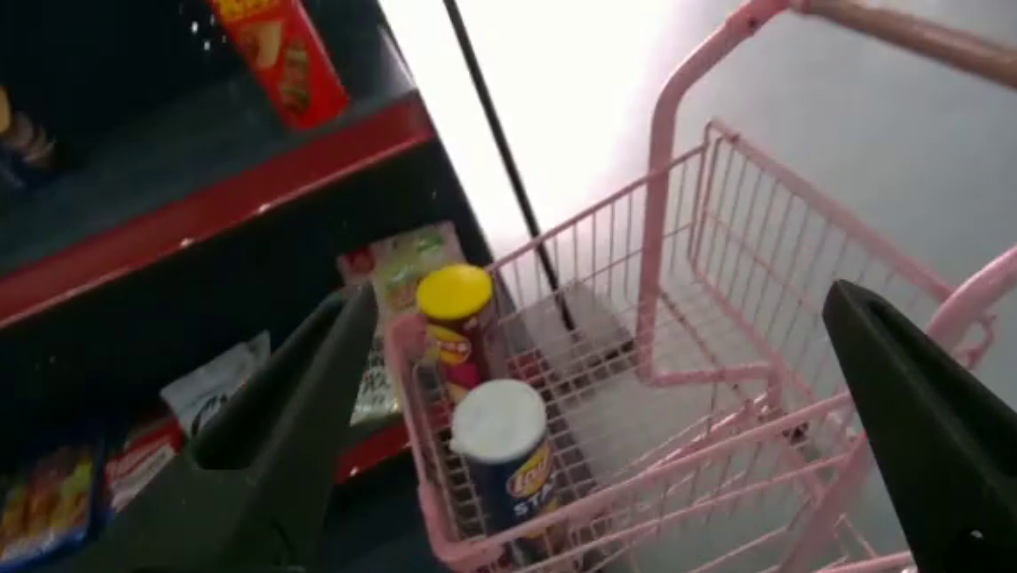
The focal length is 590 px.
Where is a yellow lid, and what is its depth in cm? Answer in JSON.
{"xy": [454, 290], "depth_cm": 52.0}
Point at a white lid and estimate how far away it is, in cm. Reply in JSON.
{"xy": [502, 410], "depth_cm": 41.7}
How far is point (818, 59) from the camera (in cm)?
204.8
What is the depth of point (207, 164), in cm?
57.0
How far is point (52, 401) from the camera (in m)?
0.96
